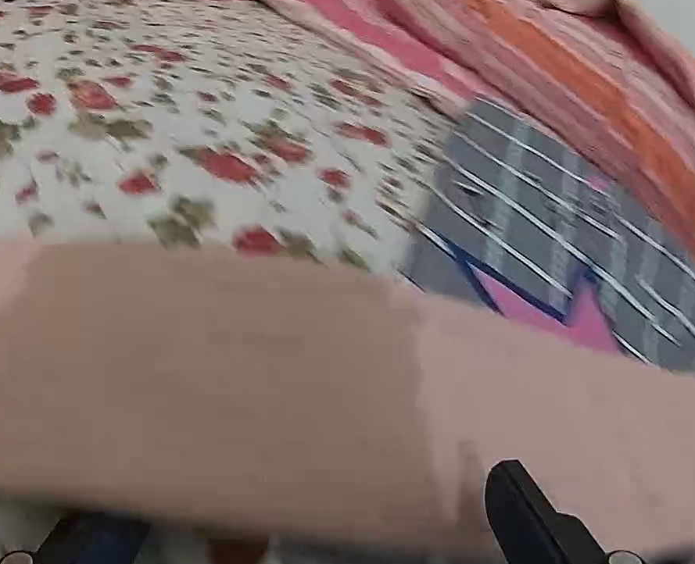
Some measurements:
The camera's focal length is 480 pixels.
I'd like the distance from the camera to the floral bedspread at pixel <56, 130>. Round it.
In camera coordinates, the floral bedspread at pixel <56, 130> has a depth of 6 in.
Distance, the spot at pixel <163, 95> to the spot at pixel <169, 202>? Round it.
Straight-line distance, the spot at pixel <163, 95> to the spot at pixel <169, 202>: 3 in.
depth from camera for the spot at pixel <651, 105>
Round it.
The spot at pixel <651, 105> appears at a camera distance of 14 in.
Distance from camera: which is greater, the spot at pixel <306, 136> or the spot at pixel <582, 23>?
Of the spot at pixel <306, 136> and the spot at pixel <582, 23>, the more distant from the viewpoint is the spot at pixel <582, 23>.
